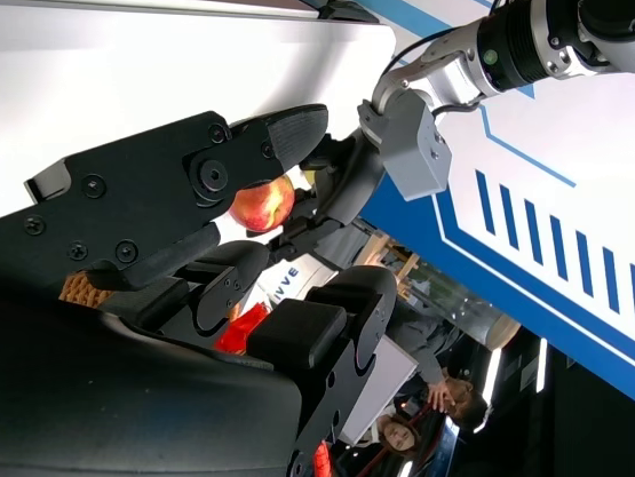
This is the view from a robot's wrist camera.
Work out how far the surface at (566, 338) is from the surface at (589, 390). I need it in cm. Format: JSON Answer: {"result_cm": 313.6}
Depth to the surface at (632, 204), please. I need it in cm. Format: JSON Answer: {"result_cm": 99.9}
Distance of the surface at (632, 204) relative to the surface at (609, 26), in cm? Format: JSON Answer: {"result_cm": 86.7}
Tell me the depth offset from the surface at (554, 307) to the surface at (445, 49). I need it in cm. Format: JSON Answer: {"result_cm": -76.5}
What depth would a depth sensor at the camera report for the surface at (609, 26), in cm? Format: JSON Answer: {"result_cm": 29.3}
